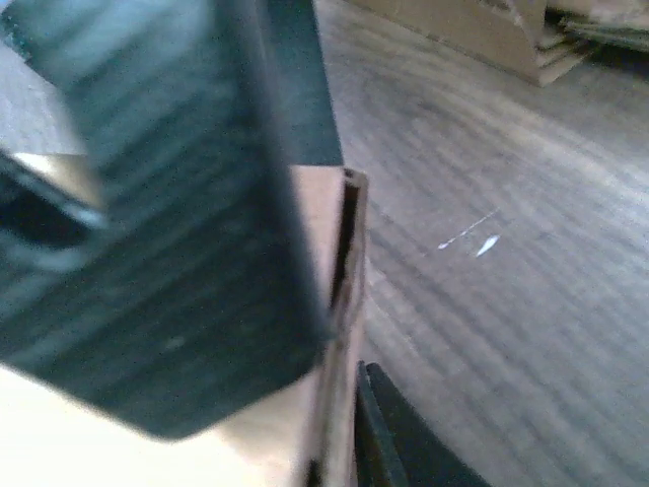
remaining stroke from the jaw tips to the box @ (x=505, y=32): 0.15 m.
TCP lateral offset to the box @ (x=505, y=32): 0.09 m right.
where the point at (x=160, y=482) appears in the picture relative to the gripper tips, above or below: Below.
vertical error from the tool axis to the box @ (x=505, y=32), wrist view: 0.08 m up.
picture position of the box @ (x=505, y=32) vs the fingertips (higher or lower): Higher.
